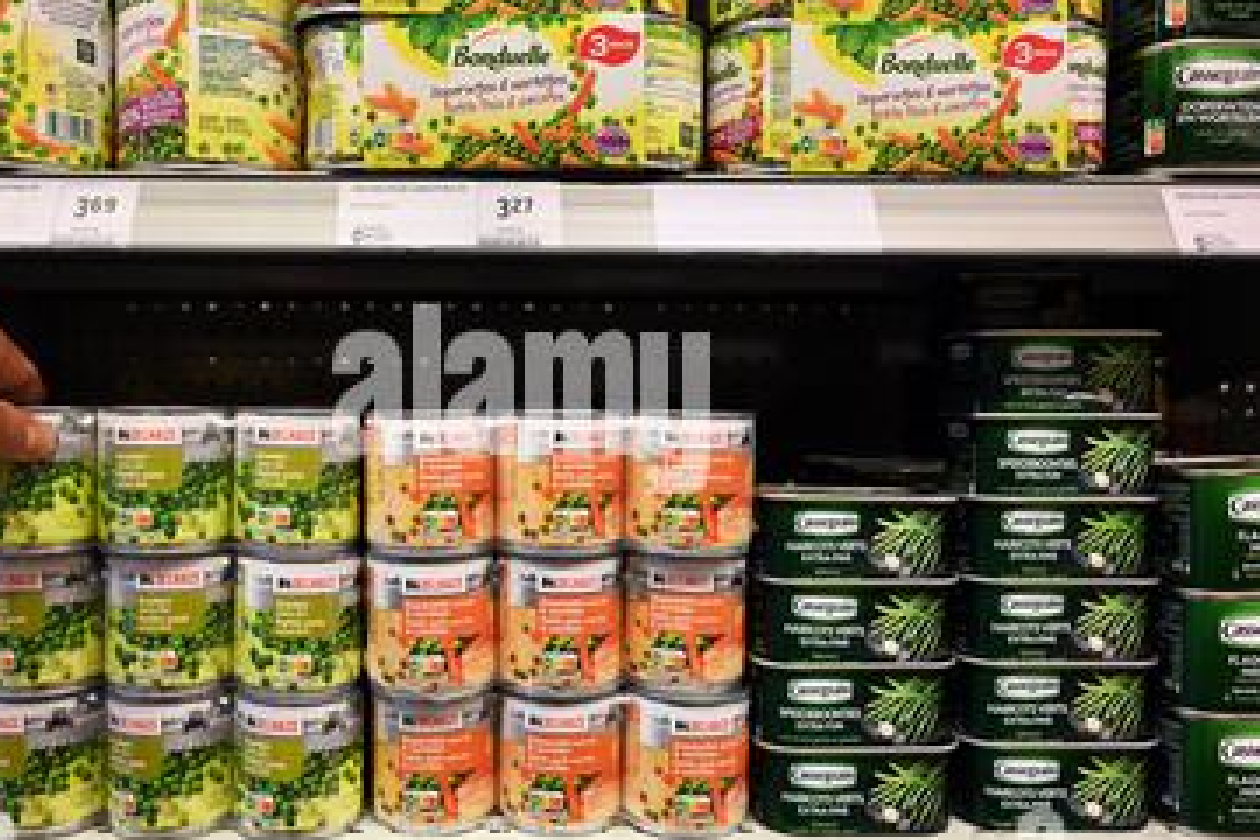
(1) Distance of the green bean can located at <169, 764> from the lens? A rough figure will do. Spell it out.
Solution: twenty-nine inches
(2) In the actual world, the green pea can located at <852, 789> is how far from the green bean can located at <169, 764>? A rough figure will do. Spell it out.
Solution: fourteen inches
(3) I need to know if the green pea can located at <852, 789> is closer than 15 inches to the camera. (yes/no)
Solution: no
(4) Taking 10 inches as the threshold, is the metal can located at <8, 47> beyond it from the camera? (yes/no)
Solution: yes
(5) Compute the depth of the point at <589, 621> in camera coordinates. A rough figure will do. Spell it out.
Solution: twenty-nine inches
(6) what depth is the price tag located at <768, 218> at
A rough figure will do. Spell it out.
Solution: twenty-eight inches
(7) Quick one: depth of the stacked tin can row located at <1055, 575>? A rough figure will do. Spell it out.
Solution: thirty inches
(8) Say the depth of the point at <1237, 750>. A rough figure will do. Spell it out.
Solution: twenty-nine inches
